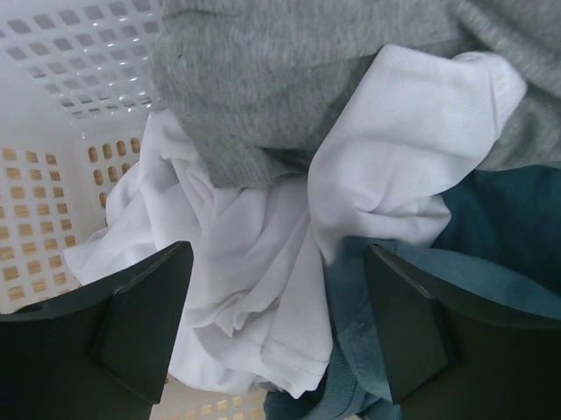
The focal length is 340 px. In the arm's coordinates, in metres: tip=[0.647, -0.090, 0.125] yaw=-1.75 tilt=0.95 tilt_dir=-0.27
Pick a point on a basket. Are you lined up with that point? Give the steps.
Basket: pixel (53, 52)
Where the gripper would land if lowered straight down: (270, 248)
Offset right in the image ≈ -0.108 m
Offset up in the image ≈ 0.094 m
Image right, in the arm's axes = (cos(yaw), sin(yaw)) = (cos(-1.75), sin(-1.75)) = (-0.178, -0.984)
Image up, in the arm's axes = (-sin(yaw), cos(yaw)) = (0.984, -0.178)
Move = offset right × image right + offset up × image up = -0.108 × (-0.178, -0.984) + 0.094 × (0.984, -0.178) = (0.112, 0.090) m
New position = tip + move = (0.647, -0.090) + (0.112, 0.090) = (0.759, 0.000) m
Length of the move = √(0.112² + 0.090²) = 0.144 m
Lined up (within 0.02 m)? 0.144 ≥ 0.02, so no
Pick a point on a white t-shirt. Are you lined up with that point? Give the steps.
White t-shirt: pixel (245, 262)
Where the gripper would land if lowered straight down: (270, 248)
Offset right in the image ≈ -0.013 m
Offset up in the image ≈ -0.007 m
Image right, in the arm's axes = (cos(yaw), sin(yaw)) = (cos(-1.75), sin(-1.75)) = (-0.178, -0.984)
Image up, in the arm's axes = (-sin(yaw), cos(yaw)) = (0.984, -0.178)
Move = offset right × image right + offset up × image up = -0.013 × (-0.178, -0.984) + (-0.007) × (0.984, -0.178) = (-0.005, 0.014) m
New position = tip + move = (0.647, -0.090) + (-0.005, 0.014) = (0.642, -0.076) m
Length of the move = √((-0.005)² + 0.014²) = 0.015 m
Lined up (within 0.02 m)? 0.015 < 0.02, so yes
